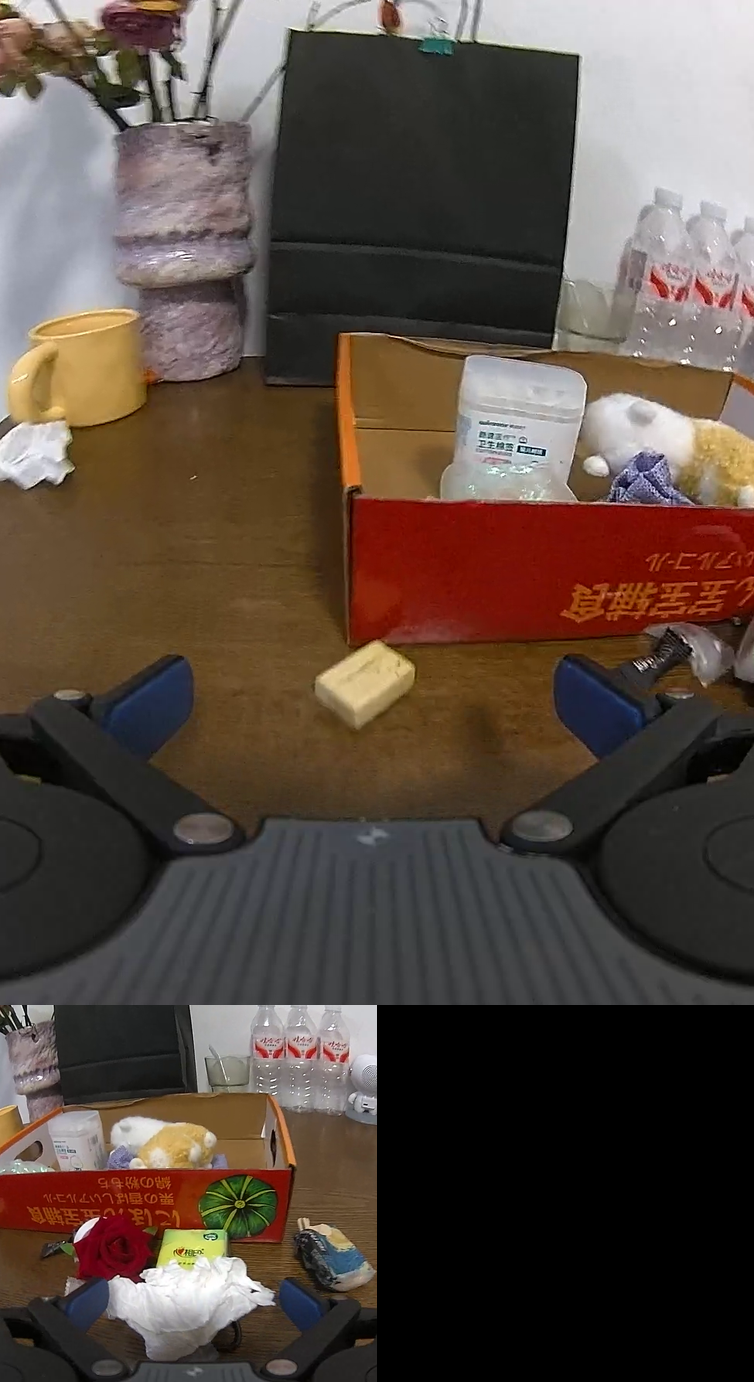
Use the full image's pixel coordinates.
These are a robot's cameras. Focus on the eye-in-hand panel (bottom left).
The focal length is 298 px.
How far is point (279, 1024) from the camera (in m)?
0.451
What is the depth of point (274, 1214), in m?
0.221
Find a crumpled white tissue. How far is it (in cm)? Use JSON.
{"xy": [183, 1305], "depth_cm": 12.7}
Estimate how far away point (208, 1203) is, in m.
0.223
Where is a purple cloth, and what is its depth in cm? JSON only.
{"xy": [119, 1158], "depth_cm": 29.5}
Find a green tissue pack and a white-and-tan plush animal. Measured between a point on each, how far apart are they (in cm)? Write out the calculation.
Green tissue pack: at (193, 1248), depth ≈ 21.6 cm
White-and-tan plush animal: at (167, 1146), depth ≈ 25.5 cm
Difference in the image plane ≈ 8.6 cm
Depth difference = 25.5 − 21.6 = 3.9 cm
Straight-line distance = √(difference in the image plane² + depth difference²) = √(8.6² + 3.9²) = 9.4 cm
